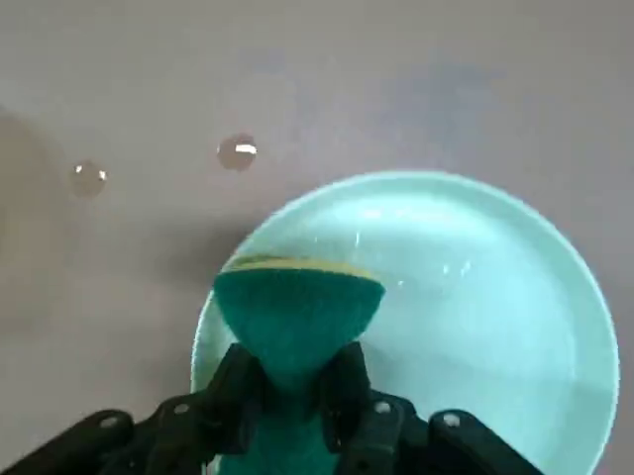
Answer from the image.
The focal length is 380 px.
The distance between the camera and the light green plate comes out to 17.6 cm.
